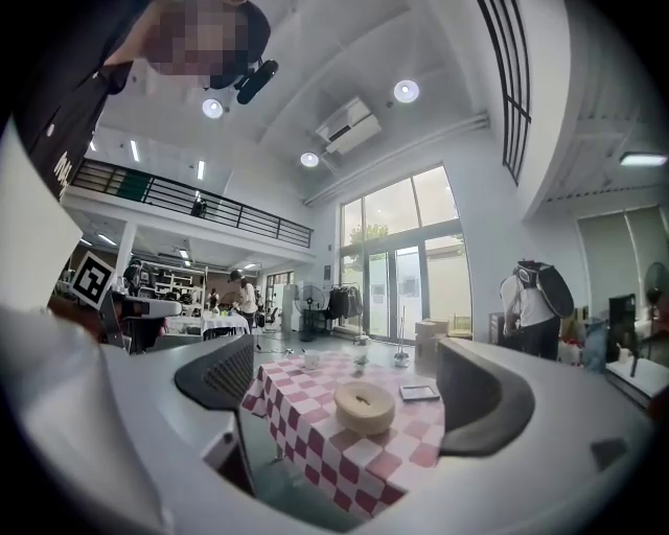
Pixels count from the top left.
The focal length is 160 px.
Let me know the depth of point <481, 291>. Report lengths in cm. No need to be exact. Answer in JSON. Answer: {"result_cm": 224}
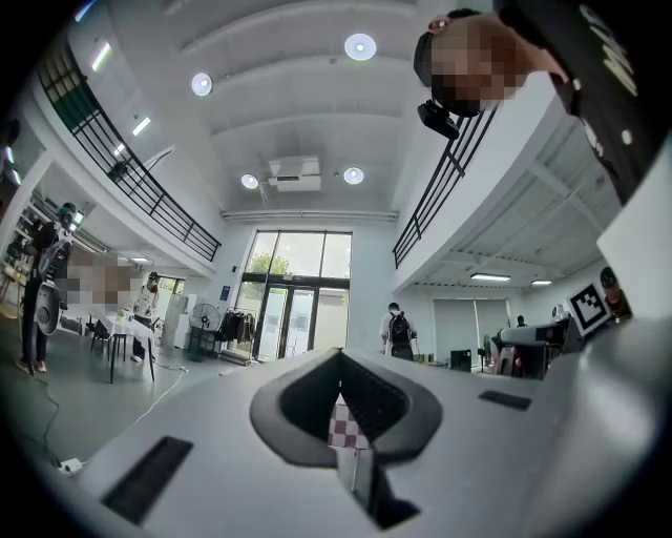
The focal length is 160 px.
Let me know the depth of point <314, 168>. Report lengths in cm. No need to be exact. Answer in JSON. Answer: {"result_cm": 390}
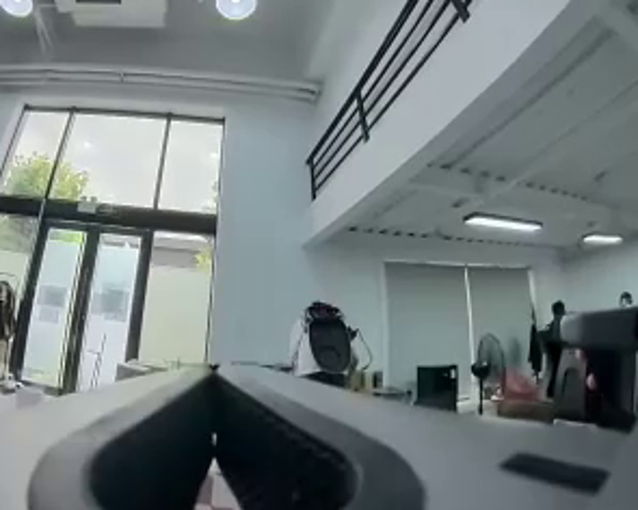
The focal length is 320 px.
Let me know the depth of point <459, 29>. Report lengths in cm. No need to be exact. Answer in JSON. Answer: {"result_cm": 200}
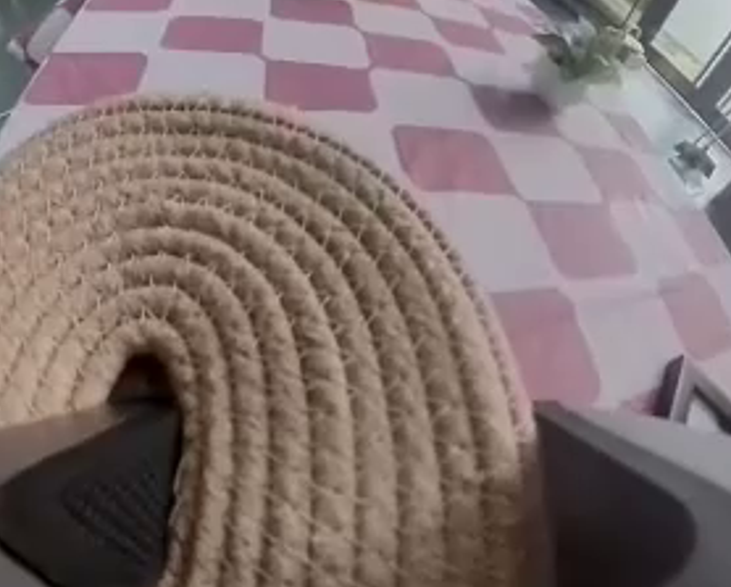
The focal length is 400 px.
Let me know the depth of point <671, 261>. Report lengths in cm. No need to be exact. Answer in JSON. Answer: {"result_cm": 27}
